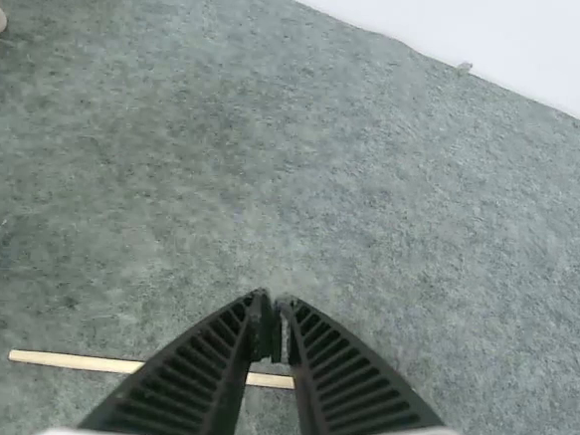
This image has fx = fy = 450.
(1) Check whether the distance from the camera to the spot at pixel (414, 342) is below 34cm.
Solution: yes
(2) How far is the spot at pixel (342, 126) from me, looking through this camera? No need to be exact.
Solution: 32cm
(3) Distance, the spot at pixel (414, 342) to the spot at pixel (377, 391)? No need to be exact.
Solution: 16cm
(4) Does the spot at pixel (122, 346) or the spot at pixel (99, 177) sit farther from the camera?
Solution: the spot at pixel (99, 177)
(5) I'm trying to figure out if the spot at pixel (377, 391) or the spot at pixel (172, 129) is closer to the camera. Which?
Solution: the spot at pixel (377, 391)
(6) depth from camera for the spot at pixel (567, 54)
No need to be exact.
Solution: 38cm
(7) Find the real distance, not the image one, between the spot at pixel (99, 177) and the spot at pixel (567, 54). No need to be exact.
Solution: 39cm
